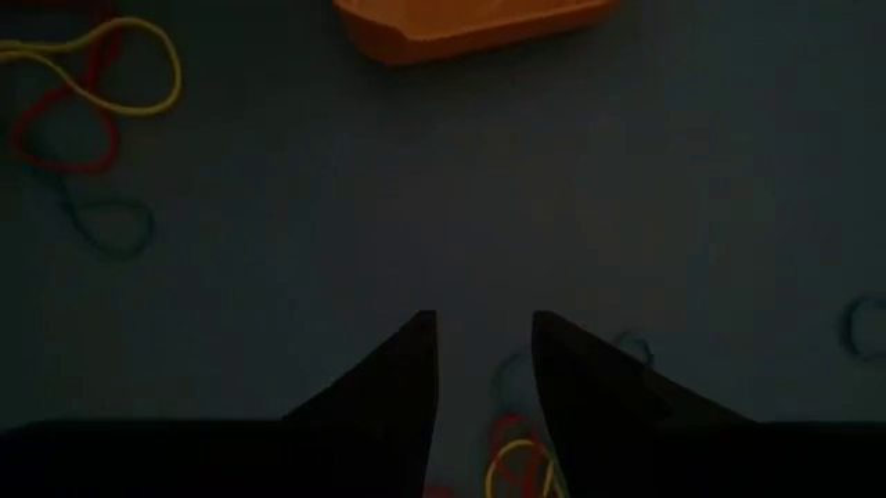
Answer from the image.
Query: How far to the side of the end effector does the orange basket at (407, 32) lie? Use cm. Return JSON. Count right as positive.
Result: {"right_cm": -2.7}
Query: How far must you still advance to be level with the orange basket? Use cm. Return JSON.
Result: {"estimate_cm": 10.0}
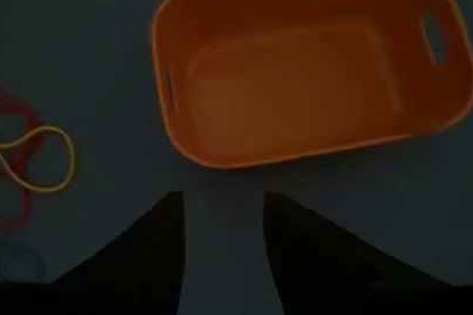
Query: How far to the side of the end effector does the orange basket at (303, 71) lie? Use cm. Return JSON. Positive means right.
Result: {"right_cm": 6.2}
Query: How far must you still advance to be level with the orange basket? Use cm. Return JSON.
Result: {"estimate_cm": 15.4}
